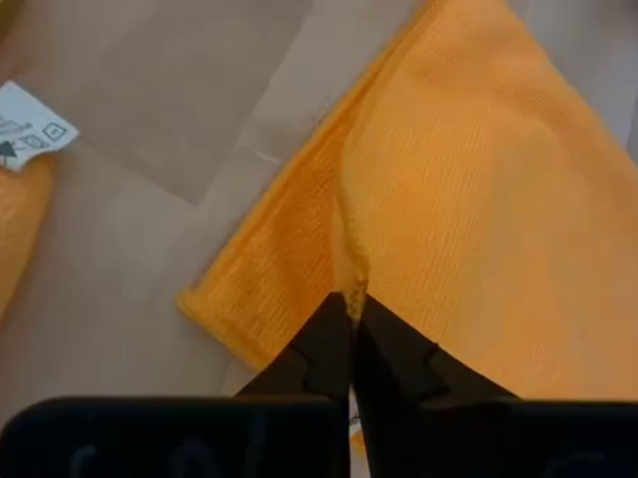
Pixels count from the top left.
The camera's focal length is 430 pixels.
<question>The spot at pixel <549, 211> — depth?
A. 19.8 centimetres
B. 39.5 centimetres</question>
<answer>A</answer>
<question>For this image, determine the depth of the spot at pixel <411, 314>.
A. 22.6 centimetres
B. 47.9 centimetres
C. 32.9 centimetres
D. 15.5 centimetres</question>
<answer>D</answer>
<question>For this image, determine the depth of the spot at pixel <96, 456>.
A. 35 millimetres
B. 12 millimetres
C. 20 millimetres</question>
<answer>A</answer>
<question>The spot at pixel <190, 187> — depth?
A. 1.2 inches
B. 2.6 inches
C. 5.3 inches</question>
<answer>C</answer>
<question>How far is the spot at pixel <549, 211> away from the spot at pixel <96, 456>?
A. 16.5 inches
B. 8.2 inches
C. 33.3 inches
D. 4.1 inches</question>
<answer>B</answer>
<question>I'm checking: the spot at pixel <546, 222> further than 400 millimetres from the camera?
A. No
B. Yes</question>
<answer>A</answer>
